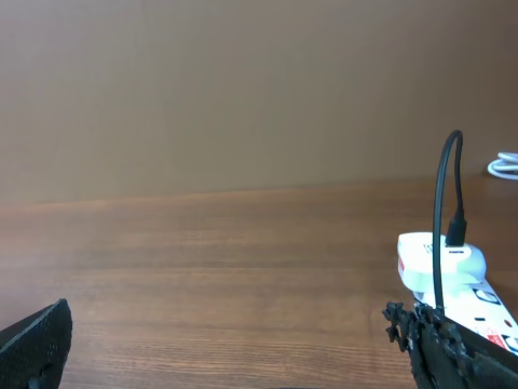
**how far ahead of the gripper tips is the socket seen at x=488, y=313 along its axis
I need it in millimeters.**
151

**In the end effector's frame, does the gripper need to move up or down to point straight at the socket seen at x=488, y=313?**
down

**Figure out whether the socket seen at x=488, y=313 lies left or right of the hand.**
right

